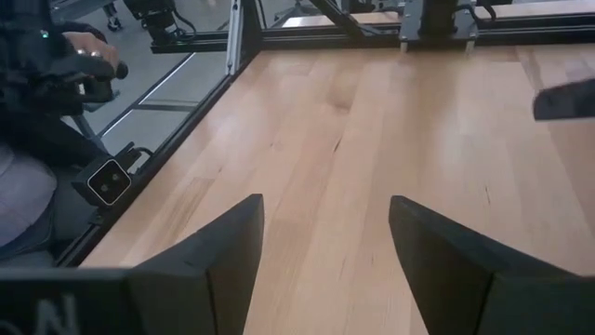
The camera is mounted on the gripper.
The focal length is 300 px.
From the look of it, the spot at pixel column 476, row 116 is 15 inches from the camera.
The camera sees the spot at pixel column 262, row 19 at a depth of 25 inches.
Of the spot at pixel column 323, row 206 and the spot at pixel column 569, row 73, the camera is farther from the spot at pixel column 569, row 73.
The spot at pixel column 323, row 284 lies at roughly 10 inches from the camera.
Going straight from the spot at pixel column 476, row 116 to the spot at pixel column 262, row 19 covers 19 inches.
The depth of the spot at pixel column 459, row 151 is 14 inches.
In the real scene, the spot at pixel column 569, row 73 and the spot at pixel column 323, row 206 are separated by 16 inches, point to point.
